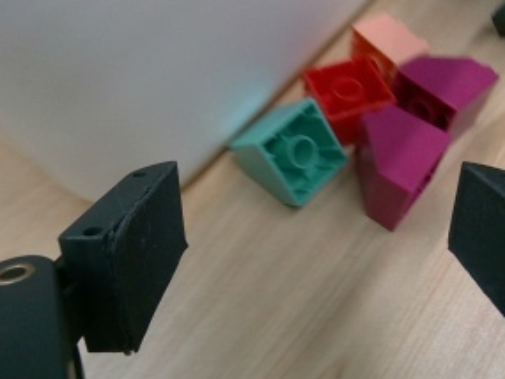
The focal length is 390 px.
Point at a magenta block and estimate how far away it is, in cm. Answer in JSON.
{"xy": [403, 151], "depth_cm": 13.9}
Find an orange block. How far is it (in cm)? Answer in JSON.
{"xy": [383, 41], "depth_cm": 17.0}
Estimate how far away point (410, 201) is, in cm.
14.4
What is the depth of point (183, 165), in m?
0.154
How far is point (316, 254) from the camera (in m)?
0.155
